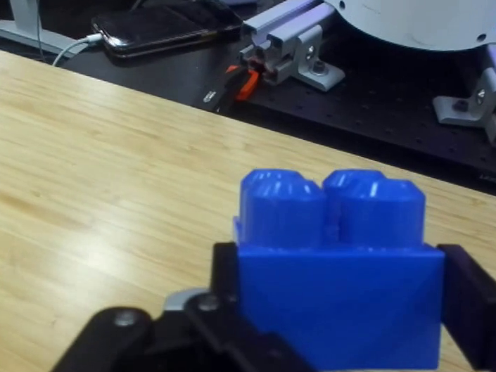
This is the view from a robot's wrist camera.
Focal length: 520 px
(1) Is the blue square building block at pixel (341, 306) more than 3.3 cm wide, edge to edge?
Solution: yes
